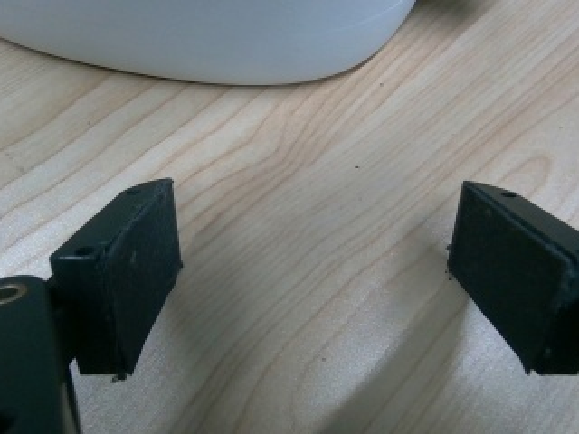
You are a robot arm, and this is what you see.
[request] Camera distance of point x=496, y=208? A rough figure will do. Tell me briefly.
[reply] Maybe 0.07 m.
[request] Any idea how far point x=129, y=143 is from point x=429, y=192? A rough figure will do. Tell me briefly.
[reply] Looks like 0.09 m.
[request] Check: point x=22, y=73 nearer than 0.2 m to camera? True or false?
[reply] True.
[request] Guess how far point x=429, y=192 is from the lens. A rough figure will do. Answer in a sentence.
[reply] It's 0.11 m away.
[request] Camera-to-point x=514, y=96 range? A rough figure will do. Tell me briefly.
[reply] Looks like 0.13 m.
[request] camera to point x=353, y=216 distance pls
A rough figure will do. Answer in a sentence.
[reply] That's 0.11 m.
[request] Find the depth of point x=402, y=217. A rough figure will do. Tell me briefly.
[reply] About 0.11 m from the camera.
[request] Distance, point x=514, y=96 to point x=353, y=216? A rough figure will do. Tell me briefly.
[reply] Close to 0.07 m.
